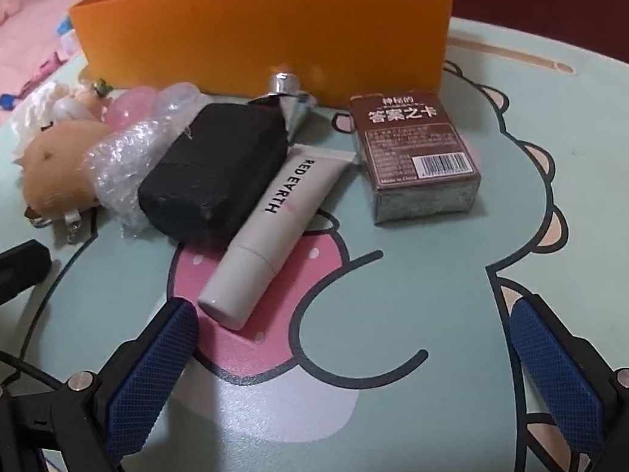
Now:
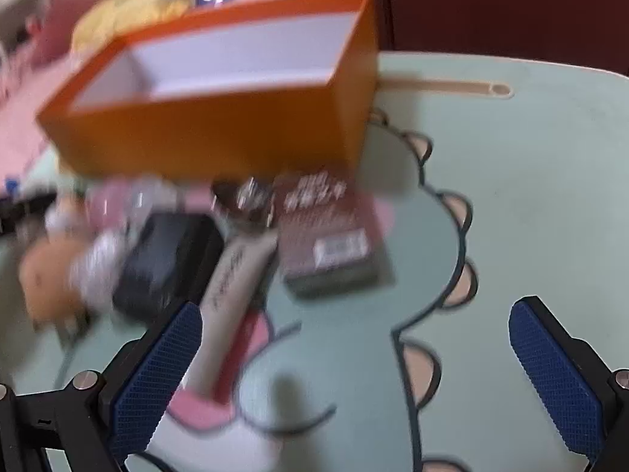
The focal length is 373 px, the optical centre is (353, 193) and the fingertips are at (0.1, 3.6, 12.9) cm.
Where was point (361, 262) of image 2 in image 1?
[466, 181]
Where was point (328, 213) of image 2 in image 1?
[422, 132]
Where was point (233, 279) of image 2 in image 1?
[297, 190]
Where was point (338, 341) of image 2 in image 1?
[427, 272]
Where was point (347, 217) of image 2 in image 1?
[444, 138]
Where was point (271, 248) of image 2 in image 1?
[344, 165]
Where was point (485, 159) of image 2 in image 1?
[556, 122]
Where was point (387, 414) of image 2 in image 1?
[488, 361]
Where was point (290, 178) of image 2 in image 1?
[370, 97]
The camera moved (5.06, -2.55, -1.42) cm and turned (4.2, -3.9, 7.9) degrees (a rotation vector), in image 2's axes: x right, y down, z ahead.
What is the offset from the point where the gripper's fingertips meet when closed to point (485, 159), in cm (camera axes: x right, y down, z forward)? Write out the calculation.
Match in image 1: (556, 122)
Lens distortion: too large to triangulate
Depth by eye ≈ 20.0 cm
Right of the camera ≈ 7.4 cm
Down from the camera ≈ -1.9 cm
From the fingertips = (right, down, depth) - fingertips = (7.4, -1.9, 20.0) - (0.1, 3.6, 12.9) = (7.3, -5.5, 7.1) cm
Would closing now pinch that exact spot? no
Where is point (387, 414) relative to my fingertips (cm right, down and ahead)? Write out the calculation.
Match in image 1: (488, 361)
Lens distortion: too large to triangulate
Depth by eye ≈ 11.8 cm
Right of the camera ≈ 1.2 cm
Down from the camera ≈ 8.0 cm
From the fingertips = (right, down, depth) - fingertips = (1.2, 8.0, 11.8) - (0.1, 3.6, 12.9) = (1.1, 4.4, -1.1) cm
Would closing now pinch that exact spot? no
